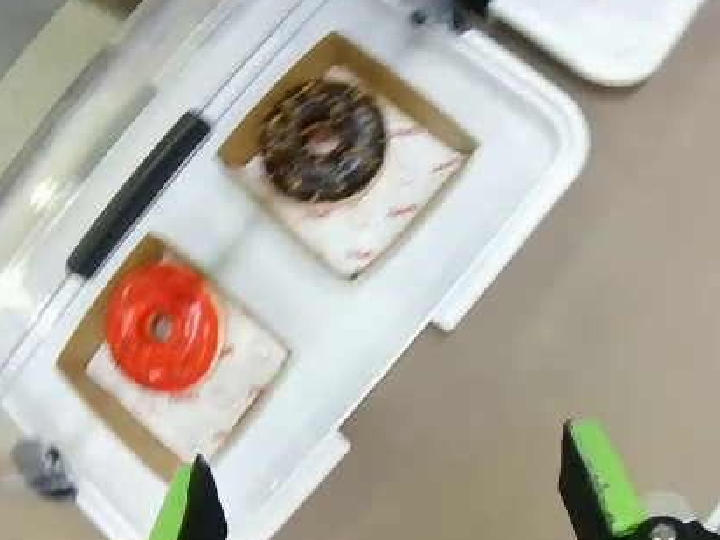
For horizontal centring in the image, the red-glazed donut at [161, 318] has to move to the right.
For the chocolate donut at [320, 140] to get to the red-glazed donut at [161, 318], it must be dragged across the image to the left.
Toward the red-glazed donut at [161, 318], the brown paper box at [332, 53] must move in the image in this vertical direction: down.
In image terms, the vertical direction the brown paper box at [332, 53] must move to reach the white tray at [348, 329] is down.
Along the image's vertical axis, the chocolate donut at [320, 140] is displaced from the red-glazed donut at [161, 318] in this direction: up.
